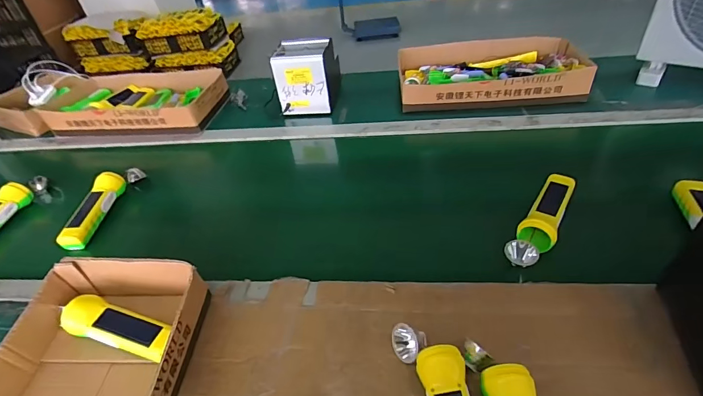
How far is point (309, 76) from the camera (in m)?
0.88
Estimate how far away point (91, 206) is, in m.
0.70
